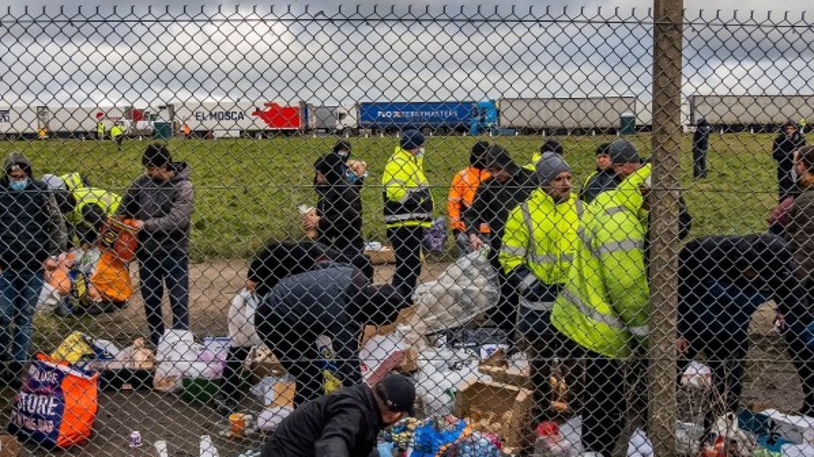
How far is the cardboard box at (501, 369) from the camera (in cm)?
485.9
